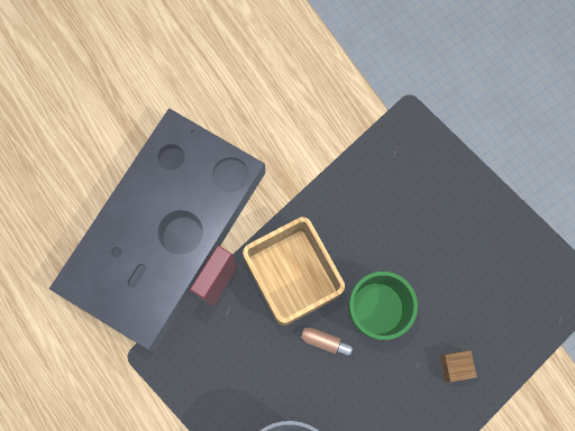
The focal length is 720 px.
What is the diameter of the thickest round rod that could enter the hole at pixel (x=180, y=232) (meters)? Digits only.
0.043
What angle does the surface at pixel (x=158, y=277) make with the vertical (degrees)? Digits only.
90
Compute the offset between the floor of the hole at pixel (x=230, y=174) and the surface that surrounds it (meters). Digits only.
0.008
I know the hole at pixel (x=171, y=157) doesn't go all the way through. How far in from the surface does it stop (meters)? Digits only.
0.015
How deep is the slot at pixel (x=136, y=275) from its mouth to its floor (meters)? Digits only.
0.007
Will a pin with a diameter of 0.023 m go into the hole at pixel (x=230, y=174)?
yes
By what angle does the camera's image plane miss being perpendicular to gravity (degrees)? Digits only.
12
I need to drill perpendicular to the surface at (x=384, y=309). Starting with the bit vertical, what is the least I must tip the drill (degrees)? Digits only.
0
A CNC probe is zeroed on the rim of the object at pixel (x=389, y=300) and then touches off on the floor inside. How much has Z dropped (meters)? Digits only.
0.042
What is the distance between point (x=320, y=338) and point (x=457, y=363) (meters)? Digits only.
0.132
